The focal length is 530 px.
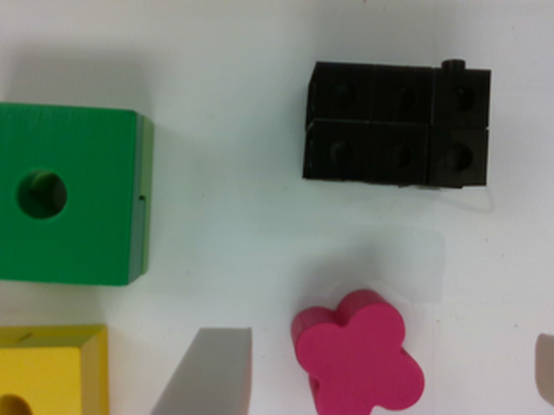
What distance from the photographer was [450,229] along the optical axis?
0.697ft

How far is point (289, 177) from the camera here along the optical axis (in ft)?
0.690

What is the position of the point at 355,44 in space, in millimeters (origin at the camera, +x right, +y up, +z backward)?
(30, 64, -209)

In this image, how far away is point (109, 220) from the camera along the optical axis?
0.592 ft

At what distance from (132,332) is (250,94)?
105 millimetres

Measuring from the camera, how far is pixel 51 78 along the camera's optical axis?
0.678 ft

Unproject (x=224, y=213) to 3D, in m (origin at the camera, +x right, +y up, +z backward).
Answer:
(-0.021, -0.003, -0.210)

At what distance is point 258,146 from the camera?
0.688ft

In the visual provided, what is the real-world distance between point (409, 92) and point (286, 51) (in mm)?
57

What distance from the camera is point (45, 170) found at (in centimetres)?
18.1

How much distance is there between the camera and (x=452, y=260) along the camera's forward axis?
0.698 ft

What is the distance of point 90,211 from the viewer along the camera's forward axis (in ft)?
0.591

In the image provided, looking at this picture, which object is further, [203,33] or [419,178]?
[203,33]

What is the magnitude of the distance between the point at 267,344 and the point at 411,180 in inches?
3.49

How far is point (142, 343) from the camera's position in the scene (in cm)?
21.1

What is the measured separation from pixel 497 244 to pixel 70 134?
0.166 meters

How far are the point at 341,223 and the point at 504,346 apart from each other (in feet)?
0.269

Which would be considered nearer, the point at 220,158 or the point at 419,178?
the point at 419,178

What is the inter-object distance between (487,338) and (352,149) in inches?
3.99

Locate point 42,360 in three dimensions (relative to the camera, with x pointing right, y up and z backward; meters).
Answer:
(-0.080, -0.052, -0.182)

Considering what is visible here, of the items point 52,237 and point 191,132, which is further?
point 191,132
